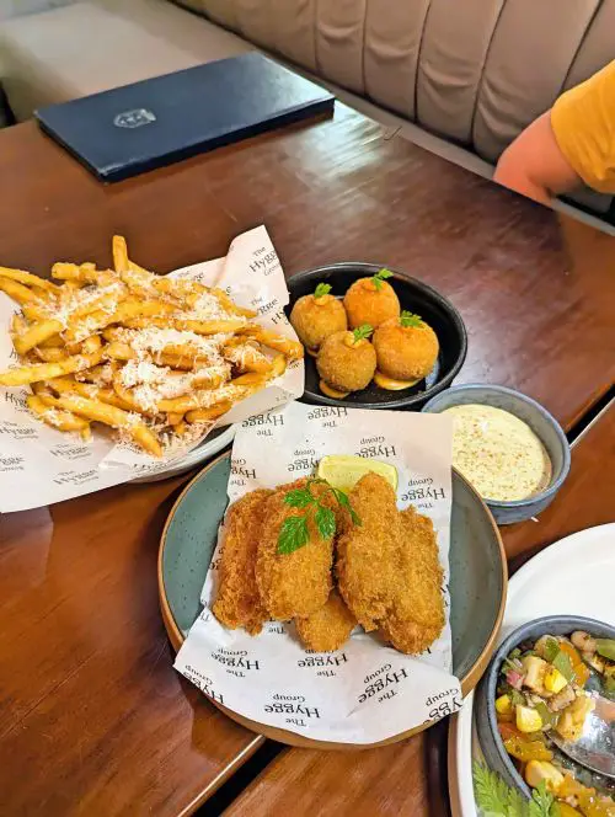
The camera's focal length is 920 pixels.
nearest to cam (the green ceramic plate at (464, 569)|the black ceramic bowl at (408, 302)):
The green ceramic plate.
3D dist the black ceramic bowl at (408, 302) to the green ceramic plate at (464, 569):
24cm.
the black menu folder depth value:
94cm.
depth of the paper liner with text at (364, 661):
53cm.
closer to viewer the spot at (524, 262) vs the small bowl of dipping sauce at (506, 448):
The small bowl of dipping sauce at (506, 448).
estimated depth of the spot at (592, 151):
89cm.
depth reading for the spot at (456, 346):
69cm.
